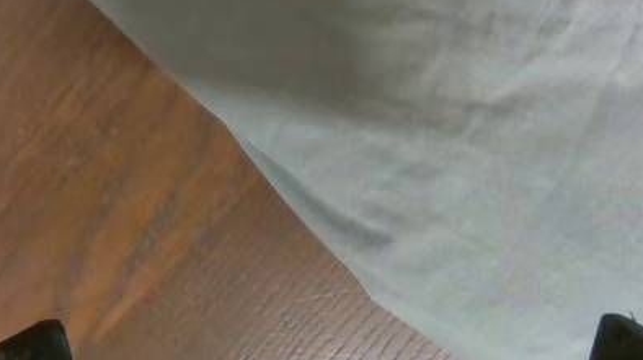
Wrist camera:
(1) the spot at pixel (312, 72) further than 8.8 cm from cam
a: No
b: Yes
Solution: b
(2) Out of the spot at pixel (59, 181) and the spot at pixel (363, 30), which is closer in?
a: the spot at pixel (363, 30)
b: the spot at pixel (59, 181)
Solution: a
(3) Say the depth of the spot at pixel (465, 111).
a: 19 cm
b: 12 cm
c: 30 cm
Solution: a
(4) How distant is the spot at pixel (462, 233) from the spot at pixel (59, 181)?
a: 18 cm
b: 8 cm
c: 12 cm
Solution: a
(5) Give the 3D distance separating the spot at pixel (312, 72) and the spot at pixel (531, 316).
a: 3 cm
b: 6 cm
c: 12 cm
Solution: c
